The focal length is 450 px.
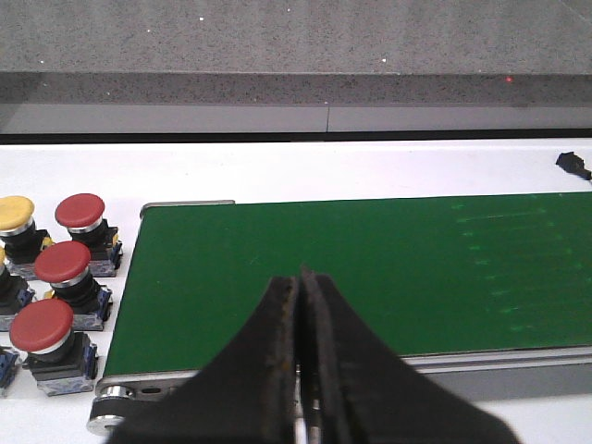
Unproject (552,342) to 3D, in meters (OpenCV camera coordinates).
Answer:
(0.167, 0.092, 0.299)

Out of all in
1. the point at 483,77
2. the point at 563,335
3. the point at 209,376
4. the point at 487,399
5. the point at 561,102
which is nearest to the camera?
the point at 209,376

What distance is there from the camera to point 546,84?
20.93 inches

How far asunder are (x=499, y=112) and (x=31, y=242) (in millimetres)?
532

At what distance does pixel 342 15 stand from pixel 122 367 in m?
0.537

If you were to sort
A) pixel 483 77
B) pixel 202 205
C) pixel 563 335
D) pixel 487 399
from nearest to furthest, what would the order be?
pixel 563 335
pixel 487 399
pixel 202 205
pixel 483 77

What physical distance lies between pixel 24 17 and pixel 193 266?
0.483m

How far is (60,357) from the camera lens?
12.30 inches

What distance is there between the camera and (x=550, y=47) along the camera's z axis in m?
0.573

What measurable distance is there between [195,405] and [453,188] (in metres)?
0.500

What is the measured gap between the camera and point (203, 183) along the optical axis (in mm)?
514

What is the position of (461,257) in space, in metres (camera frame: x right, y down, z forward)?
(0.127, 0.043, 0.351)

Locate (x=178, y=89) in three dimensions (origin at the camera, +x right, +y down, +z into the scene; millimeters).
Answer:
(-135, -128, 519)

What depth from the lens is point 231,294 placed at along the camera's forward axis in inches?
12.74

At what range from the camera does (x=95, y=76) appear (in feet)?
1.651

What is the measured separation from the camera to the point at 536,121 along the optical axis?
585mm

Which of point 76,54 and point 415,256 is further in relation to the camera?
point 76,54

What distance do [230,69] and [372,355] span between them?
0.478 metres

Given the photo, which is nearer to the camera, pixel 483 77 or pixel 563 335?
pixel 563 335

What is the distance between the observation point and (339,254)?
352 millimetres

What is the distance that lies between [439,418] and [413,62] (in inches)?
20.76

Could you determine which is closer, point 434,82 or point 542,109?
point 434,82

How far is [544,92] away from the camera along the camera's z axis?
541mm
